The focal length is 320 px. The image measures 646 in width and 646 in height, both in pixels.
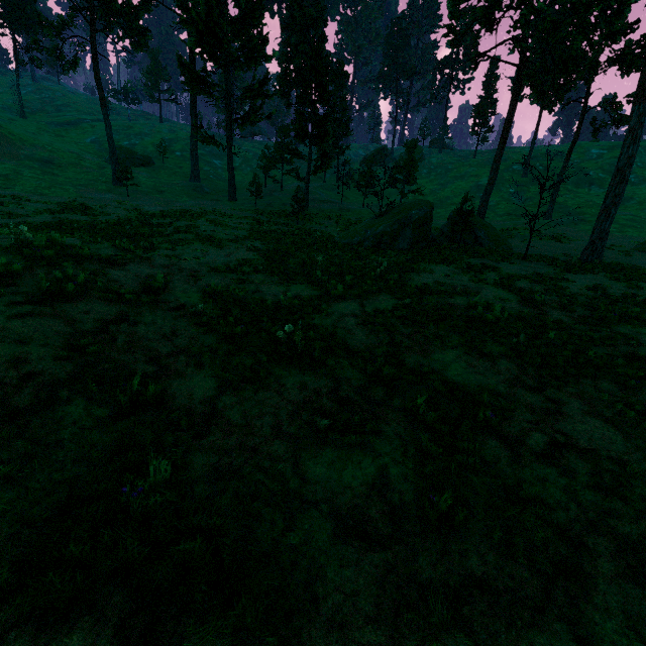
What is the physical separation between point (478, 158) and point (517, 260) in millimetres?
55459

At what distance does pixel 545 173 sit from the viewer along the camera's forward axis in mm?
53875

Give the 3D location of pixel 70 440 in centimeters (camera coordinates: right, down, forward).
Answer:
(-320, 149, 409)

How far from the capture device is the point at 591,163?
52719mm

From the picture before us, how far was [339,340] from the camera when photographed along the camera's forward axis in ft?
25.6

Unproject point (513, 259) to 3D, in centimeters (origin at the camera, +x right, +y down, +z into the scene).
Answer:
(1159, -384, 1967)

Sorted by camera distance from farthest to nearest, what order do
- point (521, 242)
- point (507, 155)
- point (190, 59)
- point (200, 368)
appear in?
point (507, 155) > point (190, 59) > point (521, 242) > point (200, 368)

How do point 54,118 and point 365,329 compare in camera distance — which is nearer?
point 365,329

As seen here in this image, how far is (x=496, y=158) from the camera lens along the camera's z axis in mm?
26953

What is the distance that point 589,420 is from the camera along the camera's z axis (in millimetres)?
5512

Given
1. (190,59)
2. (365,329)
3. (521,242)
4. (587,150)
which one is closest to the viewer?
(365,329)

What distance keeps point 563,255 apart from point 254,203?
3073 cm

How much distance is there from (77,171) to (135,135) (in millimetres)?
26454

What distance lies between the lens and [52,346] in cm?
524

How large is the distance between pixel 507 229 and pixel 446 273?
21.7m

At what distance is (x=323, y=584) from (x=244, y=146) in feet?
265

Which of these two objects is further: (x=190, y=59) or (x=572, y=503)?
(x=190, y=59)

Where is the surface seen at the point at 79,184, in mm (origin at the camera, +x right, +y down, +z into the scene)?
(-26249, -14945, 34781)

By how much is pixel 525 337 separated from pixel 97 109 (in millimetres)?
96301

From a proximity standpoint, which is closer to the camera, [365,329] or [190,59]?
[365,329]

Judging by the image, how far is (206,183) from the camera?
4738 cm

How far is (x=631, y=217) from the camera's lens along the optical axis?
34688mm

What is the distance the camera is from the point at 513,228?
1258 inches
